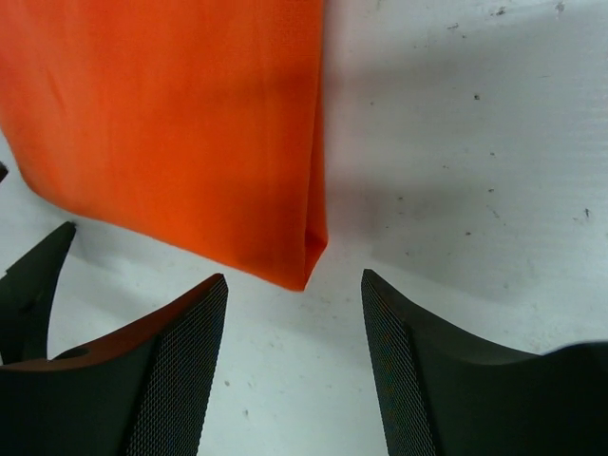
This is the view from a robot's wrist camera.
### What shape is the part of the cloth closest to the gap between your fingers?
It narrows to a pointed corner.

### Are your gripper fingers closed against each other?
No, they're apart.

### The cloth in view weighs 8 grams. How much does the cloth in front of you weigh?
8 grams

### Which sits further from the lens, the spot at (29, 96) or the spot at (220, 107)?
the spot at (29, 96)

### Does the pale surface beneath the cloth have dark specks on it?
Yes, it does.

